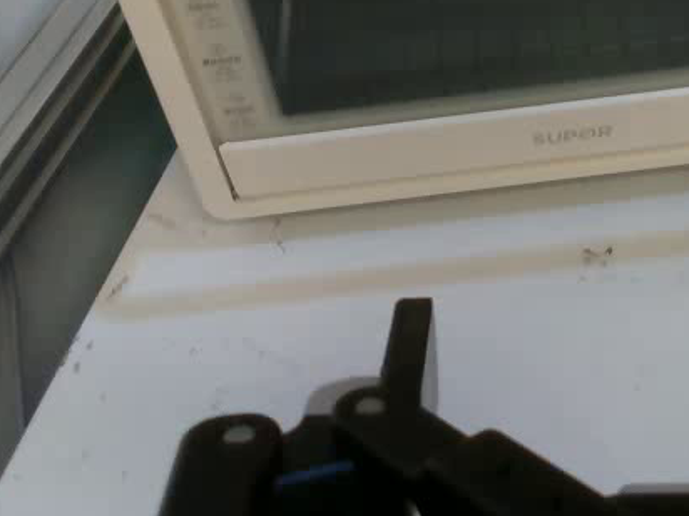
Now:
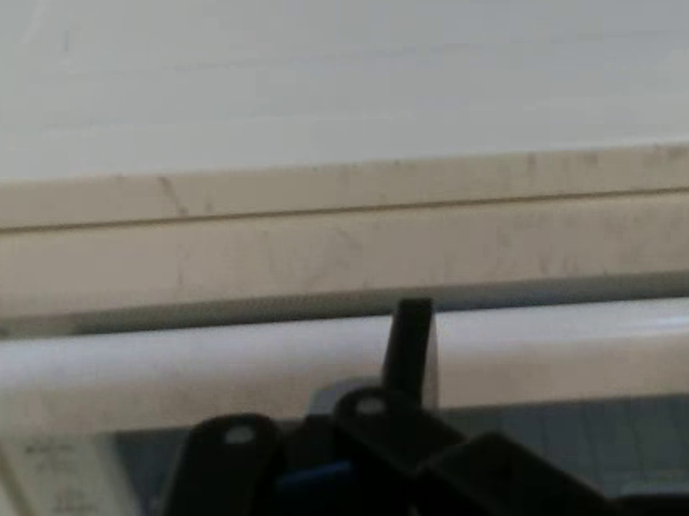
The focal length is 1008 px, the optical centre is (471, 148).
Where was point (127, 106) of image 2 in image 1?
out of view
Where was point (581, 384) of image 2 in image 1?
out of view
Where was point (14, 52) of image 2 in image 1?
out of view
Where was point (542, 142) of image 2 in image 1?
out of view
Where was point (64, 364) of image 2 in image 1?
out of view
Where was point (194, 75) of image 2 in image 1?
out of view
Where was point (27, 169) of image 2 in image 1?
out of view
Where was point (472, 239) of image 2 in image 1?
out of view
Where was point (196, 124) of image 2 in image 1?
out of view
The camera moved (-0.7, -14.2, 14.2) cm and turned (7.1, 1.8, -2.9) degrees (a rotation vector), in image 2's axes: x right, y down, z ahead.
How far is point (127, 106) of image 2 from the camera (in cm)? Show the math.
In image 1: out of view, so can't triangulate
Estimated depth ≈ 29.6 cm
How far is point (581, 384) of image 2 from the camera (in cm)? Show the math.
In image 1: out of view, so can't triangulate
Estimated depth ≈ 24.7 cm
